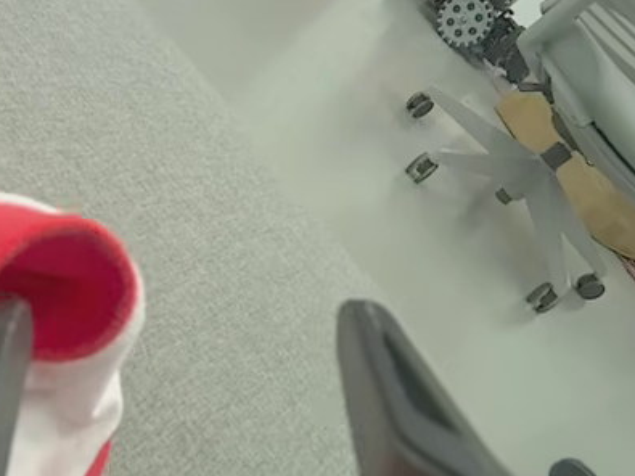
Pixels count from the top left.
When the spot at x=375, y=250 and the spot at x=450, y=467 are compared by camera distance, the farther is the spot at x=375, y=250.
Of the spot at x=349, y=217 and the spot at x=602, y=335, the camera is farther from the spot at x=602, y=335.
The range from the camera to the spot at x=306, y=251 is 1.3 feet.
The spot at x=375, y=250 and the spot at x=450, y=467 are 4.6 feet apart.
The spot at x=221, y=417 is at a depth of 0.9 feet.
Seen from the camera, the spot at x=507, y=211 lies at a depth of 7.0 feet.
